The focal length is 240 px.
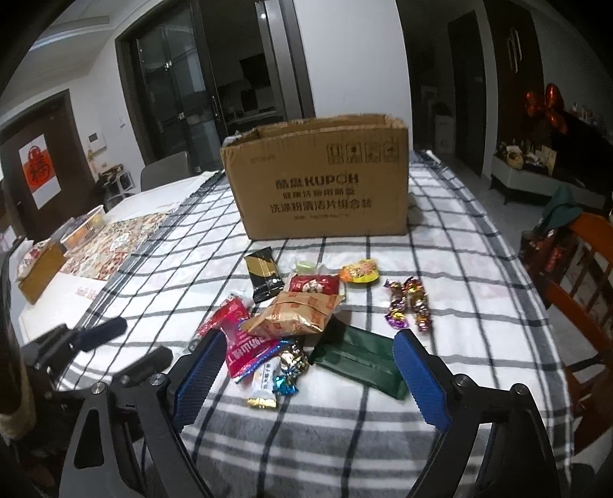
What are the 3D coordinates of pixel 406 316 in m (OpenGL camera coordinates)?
(0.095, -0.052, -0.216)

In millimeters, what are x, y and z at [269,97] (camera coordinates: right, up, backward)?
(-643, 2653, -3047)

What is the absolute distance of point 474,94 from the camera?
1721mm

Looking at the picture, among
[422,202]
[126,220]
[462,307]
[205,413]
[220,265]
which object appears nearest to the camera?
[205,413]

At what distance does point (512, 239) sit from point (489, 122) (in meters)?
1.416

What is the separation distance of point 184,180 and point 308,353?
918 mm

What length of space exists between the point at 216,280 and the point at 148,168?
1.015 meters

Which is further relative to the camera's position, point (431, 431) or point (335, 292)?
point (335, 292)

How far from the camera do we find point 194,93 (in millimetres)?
1284

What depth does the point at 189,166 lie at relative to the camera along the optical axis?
33.30 inches

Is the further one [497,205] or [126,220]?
[497,205]

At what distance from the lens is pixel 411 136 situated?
1.221 metres

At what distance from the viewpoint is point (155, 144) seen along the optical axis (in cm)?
160.3

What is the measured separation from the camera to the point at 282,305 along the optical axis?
0.647 ft

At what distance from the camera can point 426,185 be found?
43.0cm

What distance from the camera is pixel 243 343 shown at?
19.6cm

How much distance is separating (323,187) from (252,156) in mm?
97

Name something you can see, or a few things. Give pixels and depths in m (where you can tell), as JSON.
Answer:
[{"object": "tan bag", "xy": [299, 314], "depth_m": 0.183}, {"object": "brown box", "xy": [38, 276]}, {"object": "wooden chair", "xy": [582, 276]}, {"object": "dark green pouch", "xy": [360, 364], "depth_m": 0.179}, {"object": "open cardboard box", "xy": [318, 180], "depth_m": 0.275}, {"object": "white basket", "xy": [84, 226]}]
